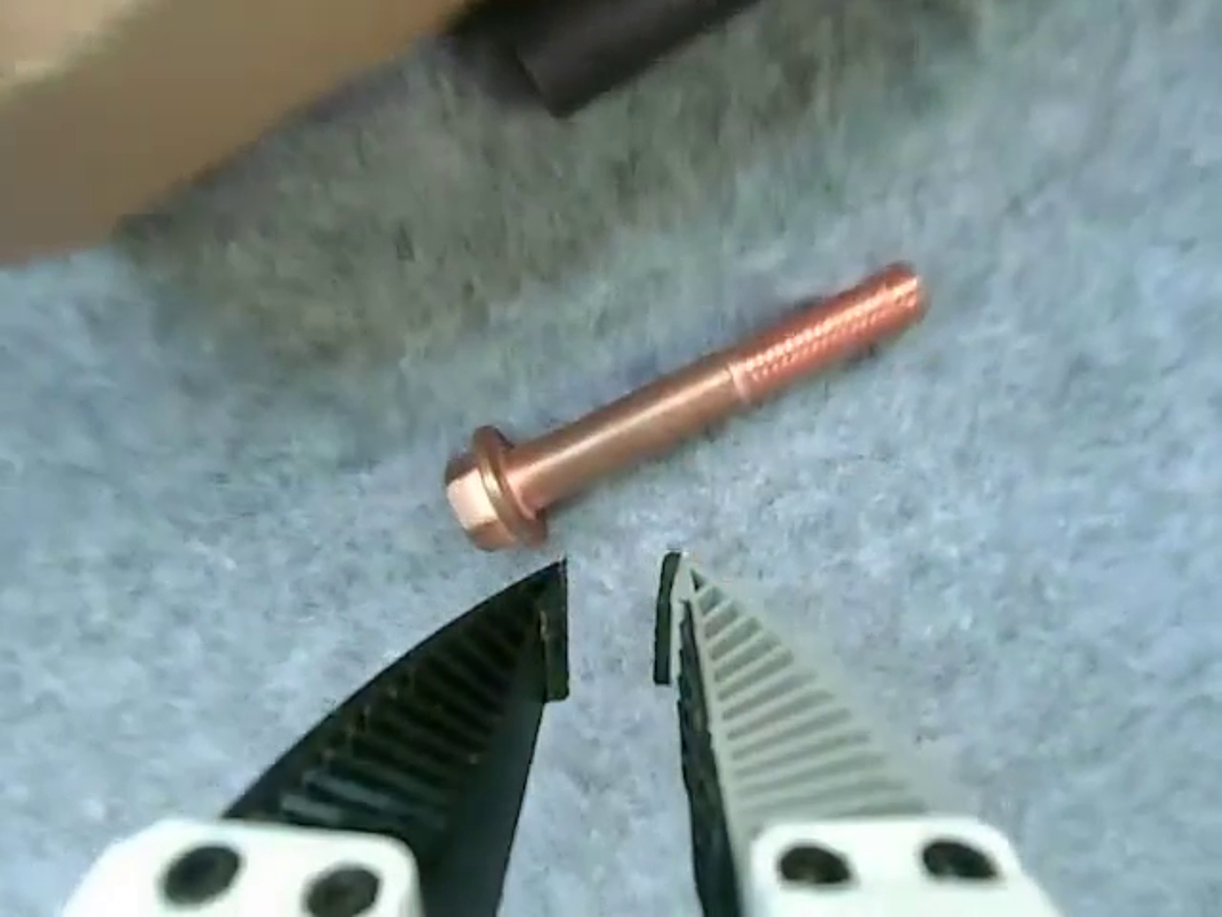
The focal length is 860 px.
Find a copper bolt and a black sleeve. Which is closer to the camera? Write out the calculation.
Copper bolt: at (667, 411), depth ≈ 12.7 cm
Black sleeve: at (592, 39), depth ≈ 10.4 cm
Depths: 10.4 < 12.7
Closer to the camera: black sleeve
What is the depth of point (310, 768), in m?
0.09
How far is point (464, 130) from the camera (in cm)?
12.2
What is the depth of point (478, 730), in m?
0.10
